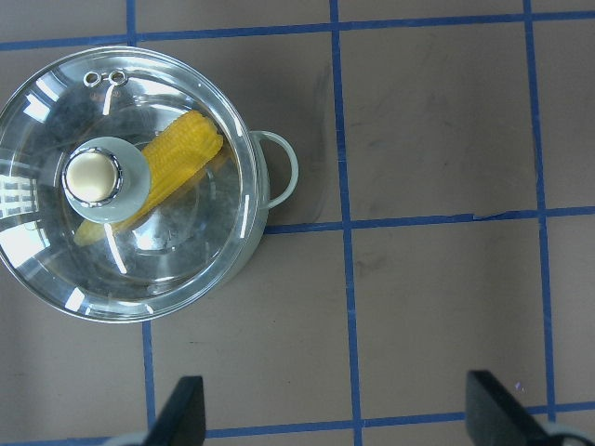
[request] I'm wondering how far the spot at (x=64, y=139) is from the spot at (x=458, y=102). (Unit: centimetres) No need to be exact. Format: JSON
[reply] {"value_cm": 44}
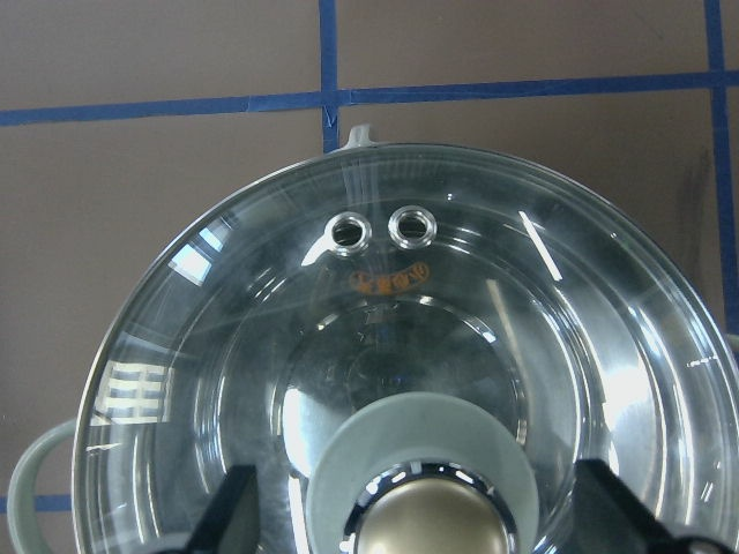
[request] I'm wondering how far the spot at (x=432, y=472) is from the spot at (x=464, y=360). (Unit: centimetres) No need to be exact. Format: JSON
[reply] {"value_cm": 14}
